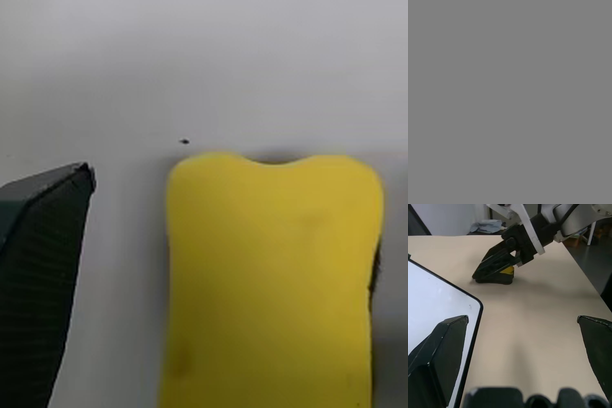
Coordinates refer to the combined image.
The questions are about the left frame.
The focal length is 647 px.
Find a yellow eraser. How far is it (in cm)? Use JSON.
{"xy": [266, 327], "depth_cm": 9.0}
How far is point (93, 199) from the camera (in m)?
0.116
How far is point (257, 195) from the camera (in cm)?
10.0
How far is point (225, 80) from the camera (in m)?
0.125
